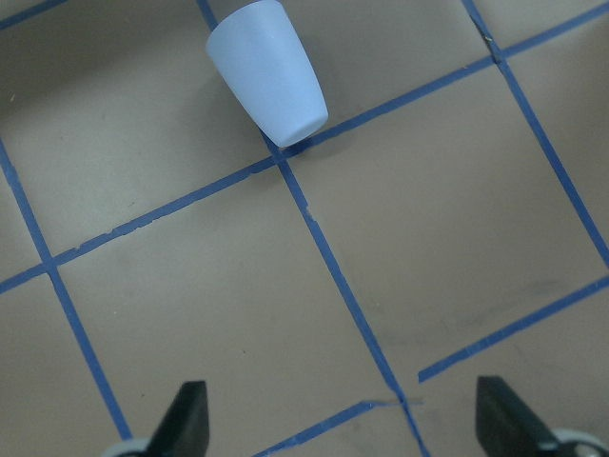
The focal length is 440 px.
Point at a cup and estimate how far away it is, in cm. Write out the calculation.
Position in the image: (254, 48)
Opposite edges: (233, 93), (306, 56)
Size in the image = √((306 - 233)² + (93 - 56)²) = 82 px
Real size ≈ 7.0 cm
Distance from the camera = focal length · real size / size in the image = 440 · 7.0 / 82 = 37.6 cm
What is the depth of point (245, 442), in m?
0.409
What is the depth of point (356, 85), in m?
0.435
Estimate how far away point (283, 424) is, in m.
0.410
